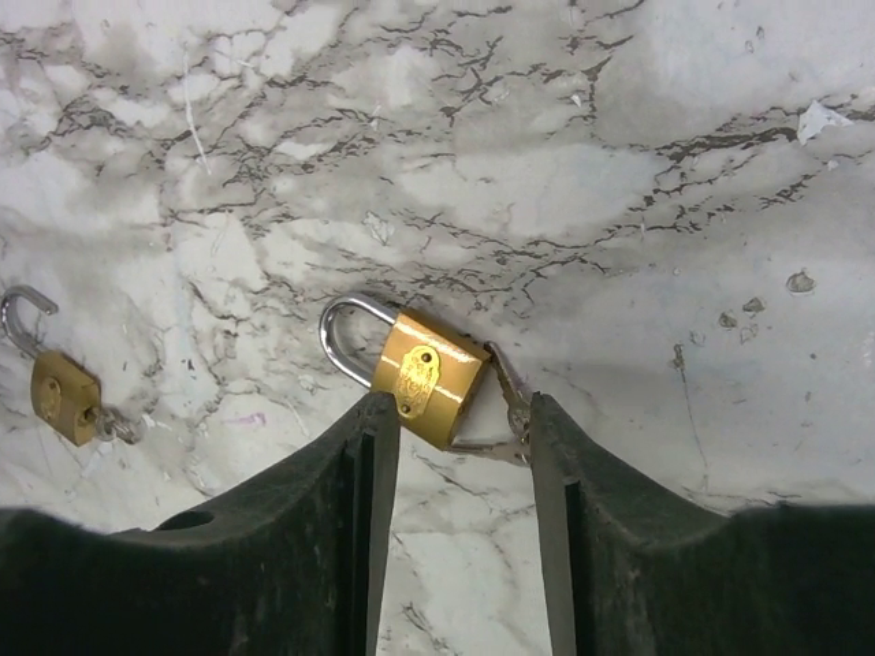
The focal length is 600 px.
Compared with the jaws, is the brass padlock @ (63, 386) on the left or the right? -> From what I can see, left.
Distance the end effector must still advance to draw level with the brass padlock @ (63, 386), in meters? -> Approx. 0.074 m.
